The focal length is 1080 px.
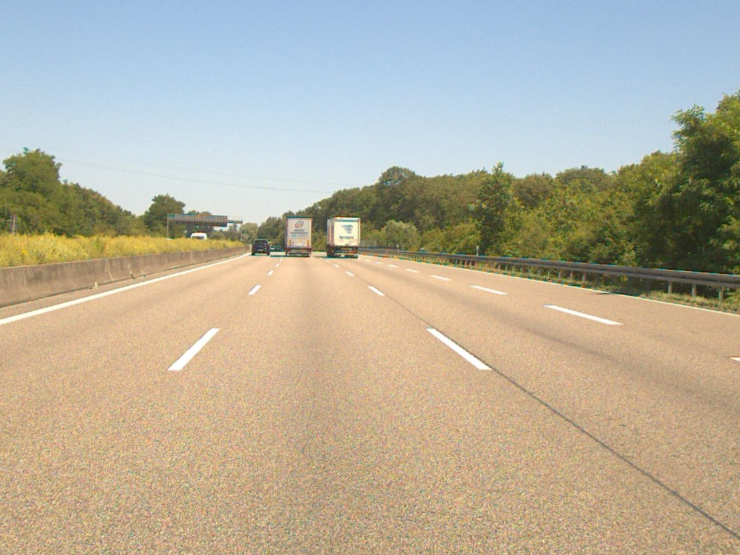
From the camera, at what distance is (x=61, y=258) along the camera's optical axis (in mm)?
30993

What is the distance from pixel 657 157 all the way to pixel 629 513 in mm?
34579

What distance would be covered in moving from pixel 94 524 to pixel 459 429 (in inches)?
150

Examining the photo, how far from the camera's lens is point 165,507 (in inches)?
243

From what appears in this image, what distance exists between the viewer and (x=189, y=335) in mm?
17250

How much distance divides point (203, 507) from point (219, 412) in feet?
11.0

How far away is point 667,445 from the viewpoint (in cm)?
822

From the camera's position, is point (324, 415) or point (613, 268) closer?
point (324, 415)

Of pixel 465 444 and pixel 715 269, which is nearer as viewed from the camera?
pixel 465 444

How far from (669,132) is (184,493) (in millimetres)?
28889

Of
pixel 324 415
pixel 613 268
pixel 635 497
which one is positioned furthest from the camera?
pixel 613 268

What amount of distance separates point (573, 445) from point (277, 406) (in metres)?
2.96

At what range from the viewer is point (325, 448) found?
7.96 meters

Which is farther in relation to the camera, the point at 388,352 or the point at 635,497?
the point at 388,352

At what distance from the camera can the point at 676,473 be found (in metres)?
7.34

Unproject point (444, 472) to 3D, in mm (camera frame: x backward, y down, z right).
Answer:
(-7209, 1228, 488)

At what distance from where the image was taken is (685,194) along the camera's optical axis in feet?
108

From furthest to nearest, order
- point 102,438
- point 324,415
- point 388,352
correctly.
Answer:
point 388,352
point 324,415
point 102,438

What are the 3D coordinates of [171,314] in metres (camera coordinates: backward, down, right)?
(-21.52, 0.71, -3.97)

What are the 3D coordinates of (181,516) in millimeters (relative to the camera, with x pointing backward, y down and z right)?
(-5911, 1238, -1030)

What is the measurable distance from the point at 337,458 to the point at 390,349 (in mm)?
7543

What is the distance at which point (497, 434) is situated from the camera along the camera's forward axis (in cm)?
862

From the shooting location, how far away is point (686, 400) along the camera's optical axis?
10.7 m
